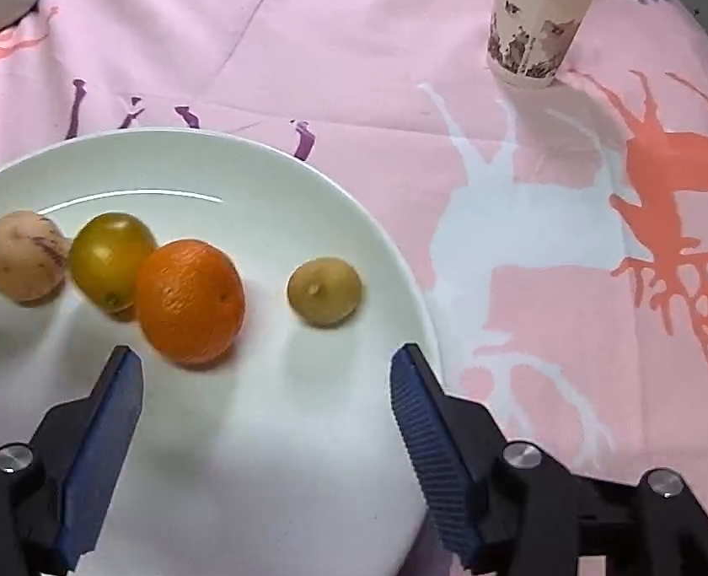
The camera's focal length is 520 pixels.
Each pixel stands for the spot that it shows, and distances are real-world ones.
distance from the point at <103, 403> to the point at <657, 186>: 29.6 cm.
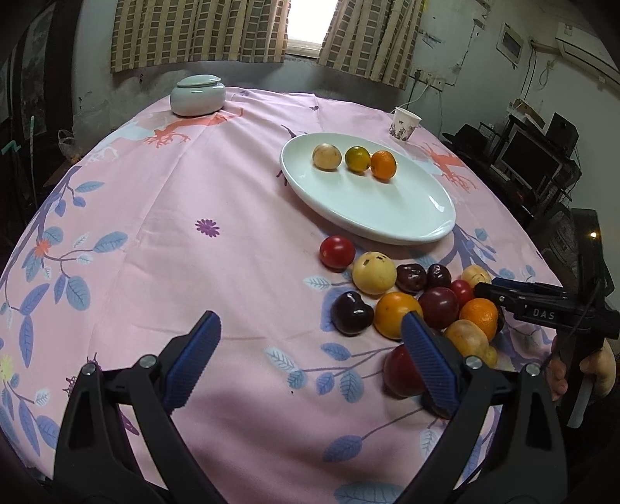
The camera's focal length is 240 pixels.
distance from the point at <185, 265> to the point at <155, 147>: 27.0 cm.
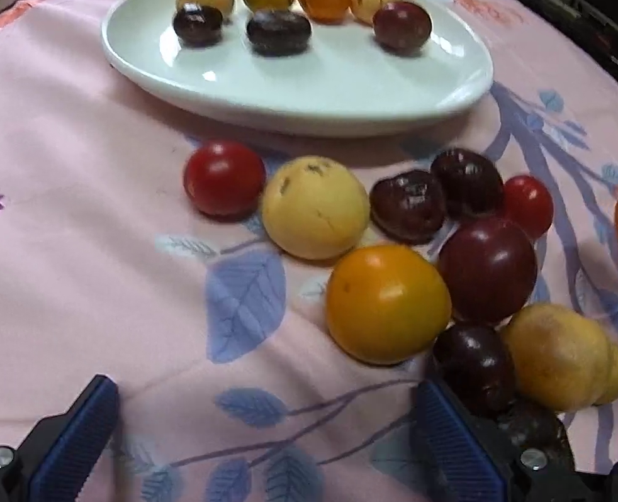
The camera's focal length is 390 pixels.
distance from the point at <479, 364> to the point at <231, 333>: 8.2 cm.
